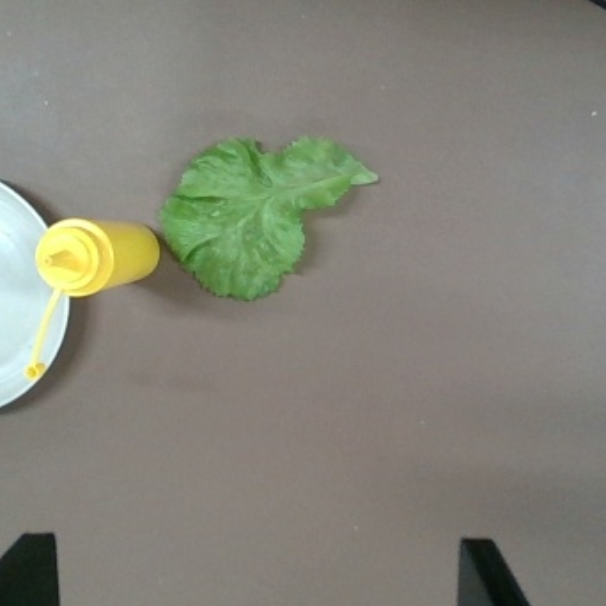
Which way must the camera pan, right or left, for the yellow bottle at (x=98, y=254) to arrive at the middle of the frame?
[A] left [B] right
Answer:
A
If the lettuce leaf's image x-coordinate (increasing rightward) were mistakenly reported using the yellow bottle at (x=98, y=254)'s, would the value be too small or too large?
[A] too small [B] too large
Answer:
A
